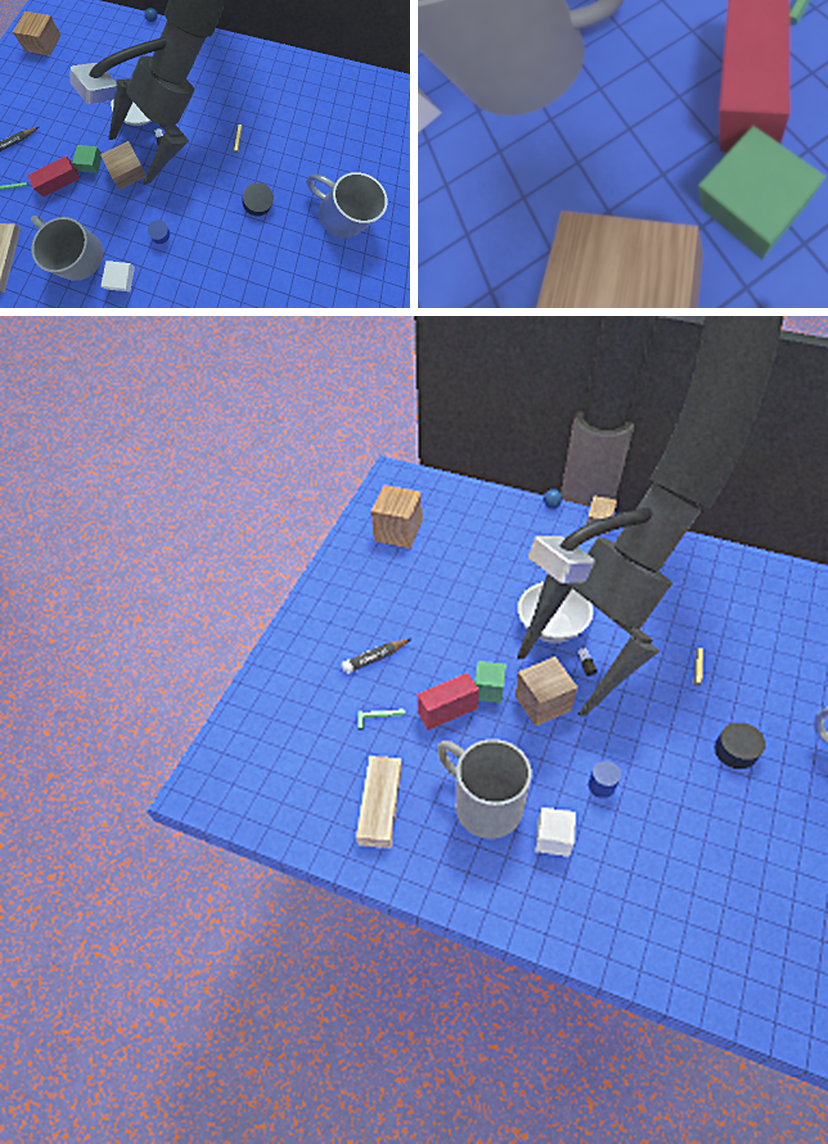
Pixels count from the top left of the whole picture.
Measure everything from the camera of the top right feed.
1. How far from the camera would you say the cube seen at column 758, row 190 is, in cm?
Close to 15cm.
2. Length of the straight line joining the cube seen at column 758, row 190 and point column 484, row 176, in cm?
roughly 14cm
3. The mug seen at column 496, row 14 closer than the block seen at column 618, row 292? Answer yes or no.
no
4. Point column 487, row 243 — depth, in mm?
It's roughly 199mm from the lens.
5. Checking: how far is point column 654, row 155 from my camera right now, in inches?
Roughly 8in from the viewpoint.
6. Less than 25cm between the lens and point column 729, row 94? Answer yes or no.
yes
